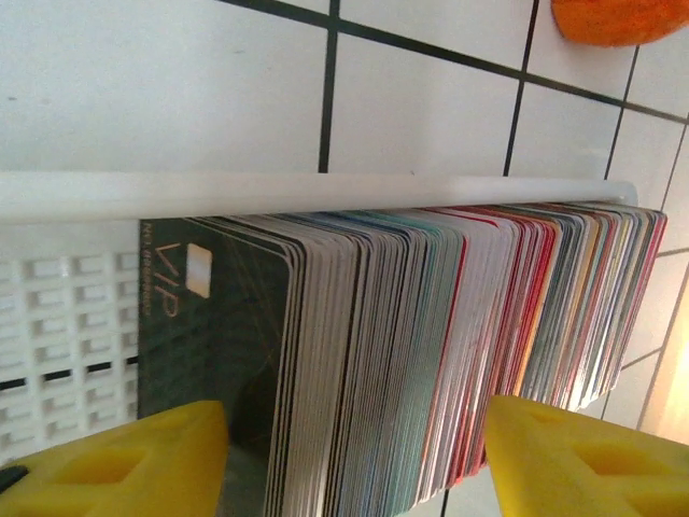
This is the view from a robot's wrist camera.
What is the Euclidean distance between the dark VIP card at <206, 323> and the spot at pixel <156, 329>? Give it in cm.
Around 2.4 centimeters
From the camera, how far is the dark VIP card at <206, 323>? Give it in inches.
Around 3.6 inches
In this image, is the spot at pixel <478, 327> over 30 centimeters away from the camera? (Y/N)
N
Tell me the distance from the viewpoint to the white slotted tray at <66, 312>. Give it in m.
Around 0.109 meters
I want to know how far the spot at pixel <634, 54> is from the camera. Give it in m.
Around 0.234 meters
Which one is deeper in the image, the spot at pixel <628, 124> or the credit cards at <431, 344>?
The spot at pixel <628, 124>
